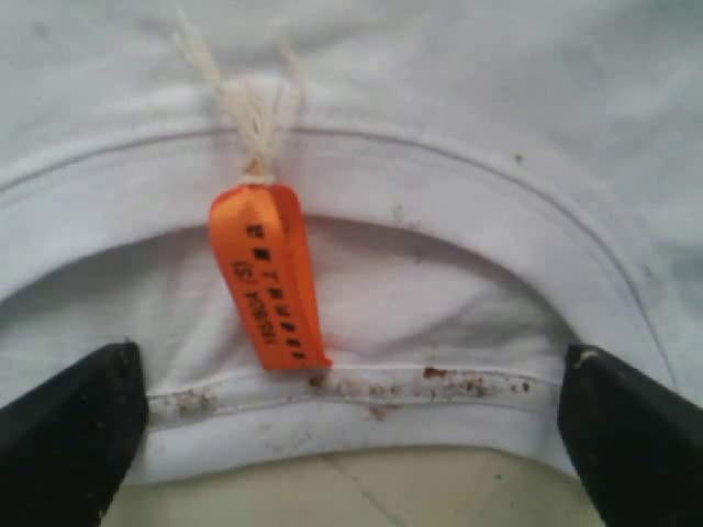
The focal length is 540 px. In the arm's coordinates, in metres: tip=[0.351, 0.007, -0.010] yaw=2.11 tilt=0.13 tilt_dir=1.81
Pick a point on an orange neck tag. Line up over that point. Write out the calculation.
Orange neck tag: pixel (269, 275)
Spot straight below the gripper: (350, 352)
Error right in the image: about -0.017 m
Error up in the image: about 0.030 m
Image right, in the arm's axes = (cos(yaw), sin(yaw)) = (cos(2.11), sin(2.11)) = (-0.513, 0.858)
Image up, in the arm's axes = (-sin(yaw), cos(yaw)) = (-0.858, -0.513)
Move = error right * image right + error up * image up = -0.017 * (-0.513, 0.858) + 0.030 * (-0.858, -0.513) = (-0.017, -0.030) m
Target = tip + move = (0.351, 0.007) + (-0.017, -0.030) = (0.334, -0.023) m
Distance to move = sqrt((-0.017)^2 + (-0.030)^2) = 0.034 m
Lined up before moving (within 0.02 m)? 0.034 >= 0.02, so no
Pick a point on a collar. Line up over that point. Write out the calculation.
Collar: pixel (439, 387)
Spot straight below the gripper: (350, 352)
Error right in the image: about 0.023 m
Error up in the image: about -0.012 m
Image right, in the arm's axes = (cos(yaw), sin(yaw)) = (cos(2.11), sin(2.11)) = (-0.513, 0.858)
Image up, in the arm's axes = (-sin(yaw), cos(yaw)) = (-0.858, -0.513)
Move = error right * image right + error up * image up = 0.023 * (-0.513, 0.858) + (-0.012) * (-0.858, -0.513) = (-0.002, 0.026) m
Target = tip + move = (0.351, 0.007) + (-0.002, 0.026) = (0.349, 0.033) m
Distance to move = sqrt((-0.002)^2 + 0.026^2) = 0.026 m
Lined up before moving (within 0.02 m)? 0.026 >= 0.02, so no
